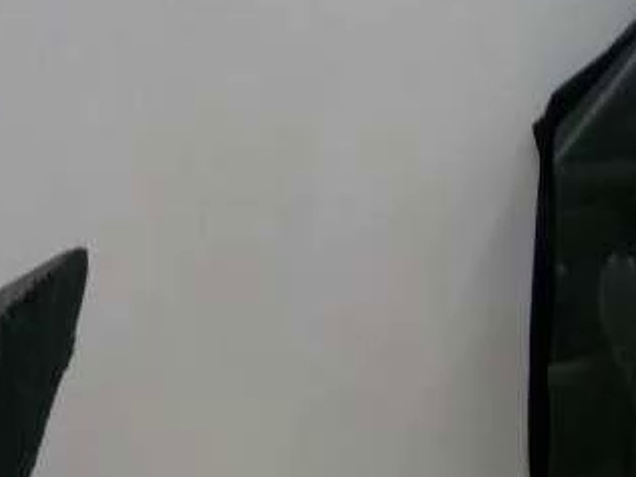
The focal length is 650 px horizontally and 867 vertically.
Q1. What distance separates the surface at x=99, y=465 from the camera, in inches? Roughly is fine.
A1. 25 inches.

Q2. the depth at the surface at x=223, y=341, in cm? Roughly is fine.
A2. 60 centimetres.

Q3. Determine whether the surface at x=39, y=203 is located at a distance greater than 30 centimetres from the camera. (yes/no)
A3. Yes.

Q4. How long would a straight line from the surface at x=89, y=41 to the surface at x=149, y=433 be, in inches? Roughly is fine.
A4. 11 inches.

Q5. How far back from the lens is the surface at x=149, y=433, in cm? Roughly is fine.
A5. 62 centimetres.

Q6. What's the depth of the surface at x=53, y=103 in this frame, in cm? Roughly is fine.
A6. 57 centimetres.

